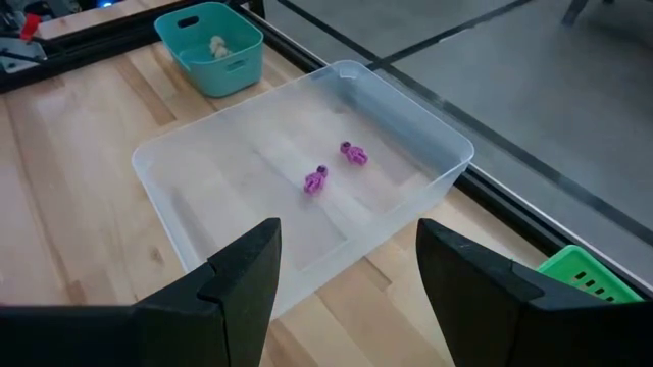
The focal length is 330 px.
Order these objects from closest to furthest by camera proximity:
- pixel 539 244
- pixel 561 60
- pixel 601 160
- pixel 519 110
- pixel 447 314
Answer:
1. pixel 447 314
2. pixel 539 244
3. pixel 601 160
4. pixel 519 110
5. pixel 561 60

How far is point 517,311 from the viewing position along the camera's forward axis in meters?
0.062

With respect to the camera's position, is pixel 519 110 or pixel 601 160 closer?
pixel 601 160

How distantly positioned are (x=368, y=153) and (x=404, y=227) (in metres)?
0.099

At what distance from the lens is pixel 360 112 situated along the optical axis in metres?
0.410

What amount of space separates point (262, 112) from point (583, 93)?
2.165 meters

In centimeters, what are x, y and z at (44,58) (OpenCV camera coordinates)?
(-39.1, -17.3, 46.2)

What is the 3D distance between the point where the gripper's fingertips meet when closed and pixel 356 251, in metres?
0.171

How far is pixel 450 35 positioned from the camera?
89.03 inches

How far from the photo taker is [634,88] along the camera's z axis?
186.4 cm

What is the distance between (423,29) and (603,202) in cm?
155.2

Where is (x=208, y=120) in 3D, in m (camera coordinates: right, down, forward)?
(-0.109, -0.059, 0.318)

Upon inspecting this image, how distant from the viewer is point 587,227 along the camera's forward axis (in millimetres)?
1316

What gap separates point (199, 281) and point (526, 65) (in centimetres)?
244.4

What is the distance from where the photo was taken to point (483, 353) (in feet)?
0.237

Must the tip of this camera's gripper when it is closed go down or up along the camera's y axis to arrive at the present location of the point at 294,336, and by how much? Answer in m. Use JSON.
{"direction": "down", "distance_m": 0.102}

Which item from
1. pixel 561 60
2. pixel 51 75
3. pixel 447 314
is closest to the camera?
pixel 447 314

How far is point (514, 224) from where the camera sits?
1.016 feet

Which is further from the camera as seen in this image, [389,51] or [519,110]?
[389,51]

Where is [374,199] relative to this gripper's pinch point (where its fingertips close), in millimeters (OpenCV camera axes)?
(42, -1, 227)

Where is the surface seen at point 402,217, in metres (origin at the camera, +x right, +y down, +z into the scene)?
(0.070, 0.031, 0.293)

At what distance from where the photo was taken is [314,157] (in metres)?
0.372

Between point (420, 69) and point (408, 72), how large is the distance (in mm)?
86

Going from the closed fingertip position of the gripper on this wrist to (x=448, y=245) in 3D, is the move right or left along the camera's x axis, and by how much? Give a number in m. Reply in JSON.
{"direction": "right", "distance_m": 0.022}

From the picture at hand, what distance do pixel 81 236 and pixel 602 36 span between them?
119.44 inches

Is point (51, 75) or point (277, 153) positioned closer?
point (277, 153)

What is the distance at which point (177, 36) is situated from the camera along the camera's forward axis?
0.479m
